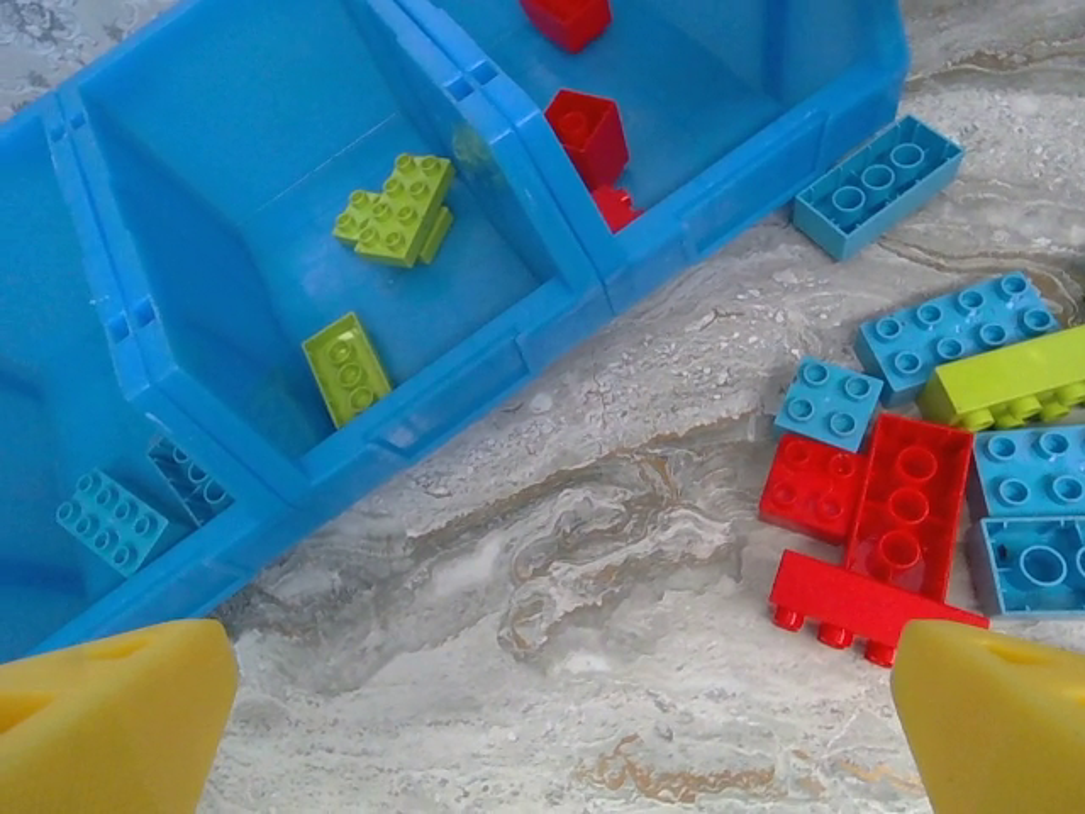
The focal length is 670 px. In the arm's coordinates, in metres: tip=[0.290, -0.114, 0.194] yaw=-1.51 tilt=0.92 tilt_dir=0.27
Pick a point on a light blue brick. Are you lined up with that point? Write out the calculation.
Light blue brick: pixel (868, 194)
Spot straight below the gripper: (687, 699)
Gap right in the image: about 0.098 m
Gap up in the image: about 0.197 m
Image right, in the arm's axes = (cos(yaw), sin(yaw)) = (cos(-1.51), sin(-1.51)) = (0.061, -0.998)
Image up, in the arm's axes = (-sin(yaw), cos(yaw)) = (0.998, 0.061)
Move = gap right * image right + gap up * image up = 0.098 * (0.061, -0.998) + 0.197 * (0.998, 0.061) = (0.203, -0.086) m
Goal = tip + move = (0.290, -0.114) + (0.203, -0.086) = (0.493, -0.200) m
Distance to move = sqrt(0.203^2 + (-0.086)^2) = 0.220 m
Lined up (within 0.02 m)? 0.220 >= 0.02, so no
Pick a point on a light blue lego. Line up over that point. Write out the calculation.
Light blue lego: pixel (989, 314)
Spot straight below the gripper: (687, 699)
Gap right in the image: about 0.129 m
Gap up in the image: about 0.132 m
Image right, in the arm's axes = (cos(yaw), sin(yaw)) = (cos(-1.51), sin(-1.51)) = (0.061, -0.998)
Image up, in the arm's axes = (-sin(yaw), cos(yaw)) = (0.998, 0.061)
Move = gap right * image right + gap up * image up = 0.129 * (0.061, -0.998) + 0.132 * (0.998, 0.061) = (0.140, -0.121) m
Goal = tip + move = (0.290, -0.114) + (0.140, -0.121) = (0.430, -0.235) m
Distance to move = sqrt(0.140^2 + (-0.121)^2) = 0.185 m
Lined up before the move (within 0.02 m)? 0.185 >= 0.02, so no
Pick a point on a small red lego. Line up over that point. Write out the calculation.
Small red lego: pixel (585, 122)
Spot straight below the gripper: (687, 699)
Gap right in the image: about -0.020 m
Gap up in the image: about 0.251 m
Image right, in the arm's axes = (cos(yaw), sin(yaw)) = (cos(-1.51), sin(-1.51)) = (0.061, -0.998)
Image up, in the arm's axes = (-sin(yaw), cos(yaw)) = (0.998, 0.061)
Move = gap right * image right + gap up * image up = -0.020 * (0.061, -0.998) + 0.251 * (0.998, 0.061) = (0.249, 0.035) m
Goal = tip + move = (0.290, -0.114) + (0.249, 0.035) = (0.539, -0.079) m
Distance to move = sqrt(0.249^2 + 0.035^2) = 0.251 m
Lined up before the move (within 0.02 m)? 0.251 >= 0.02, so no
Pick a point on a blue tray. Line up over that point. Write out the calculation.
Blue tray: pixel (182, 177)
Spot straight below the gripper: (687, 699)
Gap right in the image: about -0.249 m
Gap up in the image: about 0.269 m
Image right, in the arm's axes = (cos(yaw), sin(yaw)) = (cos(-1.51), sin(-1.51)) = (0.061, -0.998)
Image up, in the arm's axes = (-sin(yaw), cos(yaw)) = (0.998, 0.061)
Move = gap right * image right + gap up * image up = -0.249 * (0.061, -0.998) + 0.269 * (0.998, 0.061) = (0.253, 0.265) m
Goal = tip + move = (0.290, -0.114) + (0.253, 0.265) = (0.543, 0.151) m
Distance to move = sqrt(0.253^2 + 0.265^2) = 0.366 m
Lined up before the move (within 0.02 m)? 0.366 >= 0.02, so no
